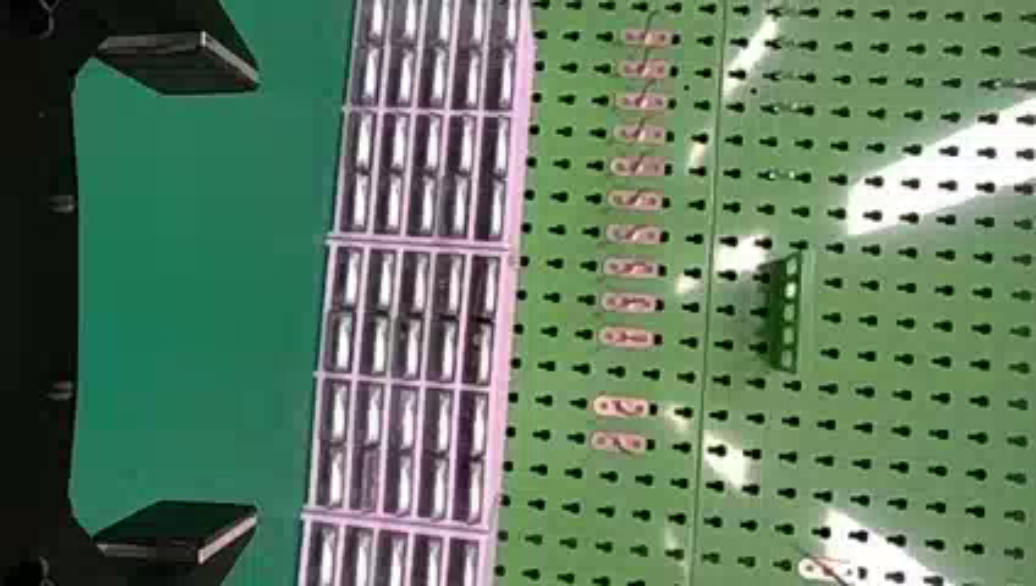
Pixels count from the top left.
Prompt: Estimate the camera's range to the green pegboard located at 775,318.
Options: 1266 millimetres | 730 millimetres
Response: 730 millimetres

